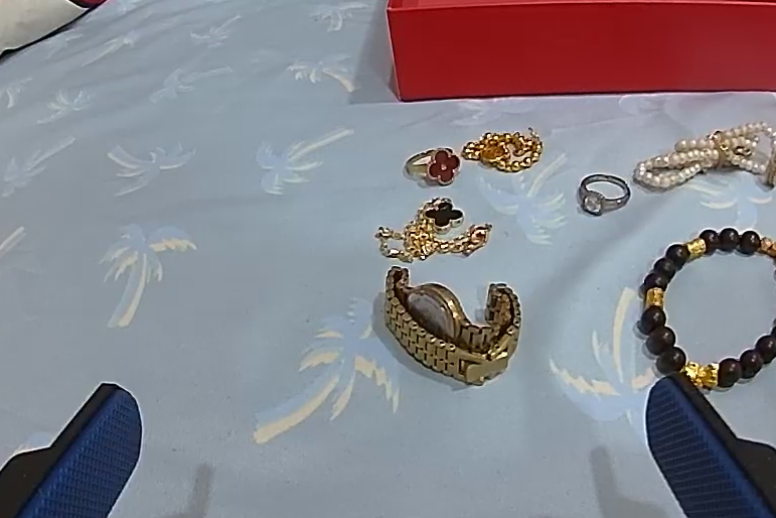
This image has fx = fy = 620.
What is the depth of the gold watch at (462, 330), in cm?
18.7
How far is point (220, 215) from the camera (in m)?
0.250
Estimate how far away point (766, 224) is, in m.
0.204
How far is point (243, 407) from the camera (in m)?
0.173
